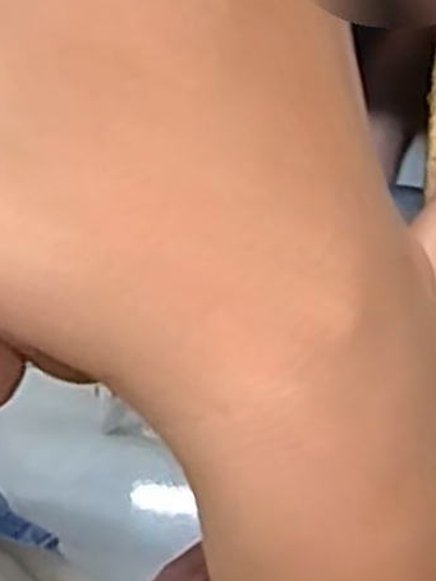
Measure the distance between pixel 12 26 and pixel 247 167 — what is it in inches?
1.33

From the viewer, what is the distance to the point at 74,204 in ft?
0.384

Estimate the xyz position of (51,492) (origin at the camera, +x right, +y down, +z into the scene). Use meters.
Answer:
(-0.228, 0.276, 1.407)

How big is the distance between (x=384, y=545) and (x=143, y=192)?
0.221 feet

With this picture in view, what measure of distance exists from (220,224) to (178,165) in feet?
0.033

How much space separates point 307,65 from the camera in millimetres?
125

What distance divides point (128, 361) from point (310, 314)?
0.98 inches

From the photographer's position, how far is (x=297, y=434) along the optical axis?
0.134m

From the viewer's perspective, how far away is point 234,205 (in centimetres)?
12.1

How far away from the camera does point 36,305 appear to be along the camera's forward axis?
0.125 metres

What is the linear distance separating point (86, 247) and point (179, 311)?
15mm

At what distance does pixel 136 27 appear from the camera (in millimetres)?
106

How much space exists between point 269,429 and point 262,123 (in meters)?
0.043

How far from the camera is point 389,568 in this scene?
0.149m

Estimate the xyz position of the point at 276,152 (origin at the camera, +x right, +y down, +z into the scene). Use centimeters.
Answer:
(0.8, -1.8, 12.2)

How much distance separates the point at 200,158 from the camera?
0.117m

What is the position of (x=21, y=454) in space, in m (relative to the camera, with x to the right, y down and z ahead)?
(-0.275, 0.226, 1.422)

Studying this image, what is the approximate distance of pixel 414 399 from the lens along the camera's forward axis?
0.481 ft
